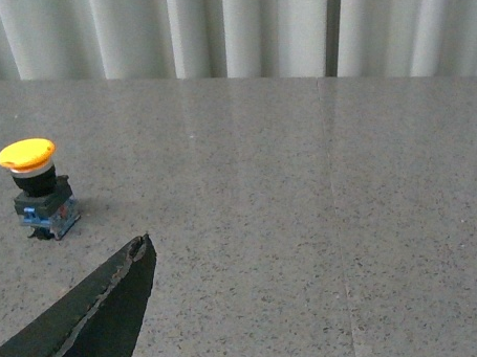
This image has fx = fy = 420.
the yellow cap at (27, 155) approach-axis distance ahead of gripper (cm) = 18.9
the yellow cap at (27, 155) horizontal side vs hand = left
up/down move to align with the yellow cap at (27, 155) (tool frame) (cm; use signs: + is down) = 8.7
